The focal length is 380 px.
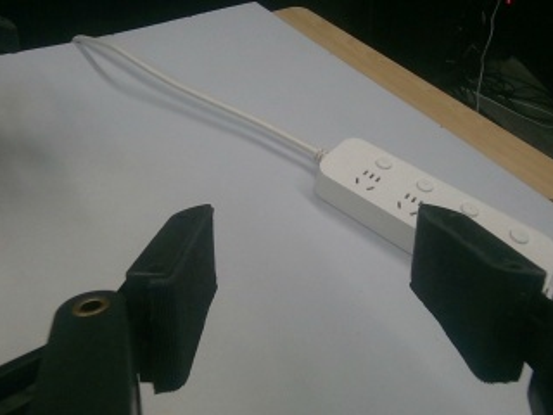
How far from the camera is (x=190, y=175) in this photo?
36.2 centimetres

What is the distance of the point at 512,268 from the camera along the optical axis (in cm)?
7.0

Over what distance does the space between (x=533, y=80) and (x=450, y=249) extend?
7.088 feet

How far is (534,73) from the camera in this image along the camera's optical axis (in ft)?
5.318

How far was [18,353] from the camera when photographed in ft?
0.798

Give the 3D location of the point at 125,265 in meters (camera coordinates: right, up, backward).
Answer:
(-0.119, -0.046, -0.294)

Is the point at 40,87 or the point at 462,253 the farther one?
the point at 40,87

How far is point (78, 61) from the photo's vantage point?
1.558 feet

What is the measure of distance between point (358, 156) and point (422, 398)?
0.202m

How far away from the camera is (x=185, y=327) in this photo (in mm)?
73

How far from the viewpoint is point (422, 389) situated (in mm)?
252

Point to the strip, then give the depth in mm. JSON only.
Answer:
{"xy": [393, 187], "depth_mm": 326}

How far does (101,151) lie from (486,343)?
1.246ft

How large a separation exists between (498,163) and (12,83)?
0.574 m

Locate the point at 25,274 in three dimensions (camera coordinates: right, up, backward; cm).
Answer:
(-19.1, -5.0, -28.1)

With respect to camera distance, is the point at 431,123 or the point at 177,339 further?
the point at 431,123

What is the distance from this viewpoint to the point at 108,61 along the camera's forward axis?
48.0 centimetres

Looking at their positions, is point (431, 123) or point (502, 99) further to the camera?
point (502, 99)
